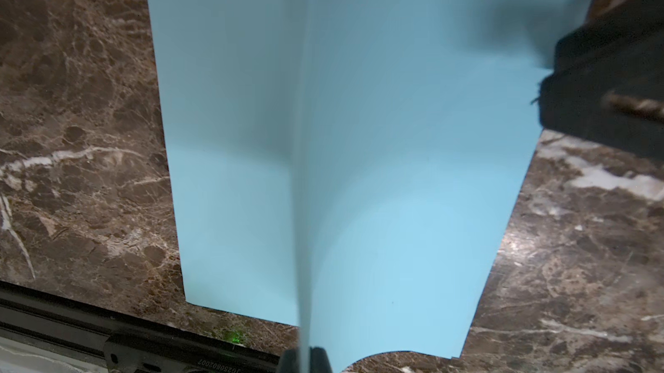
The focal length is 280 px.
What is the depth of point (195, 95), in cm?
15.0
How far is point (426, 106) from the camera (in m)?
0.13
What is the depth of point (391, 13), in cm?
12.1
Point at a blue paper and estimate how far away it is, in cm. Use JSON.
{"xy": [348, 80], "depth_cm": 13.4}
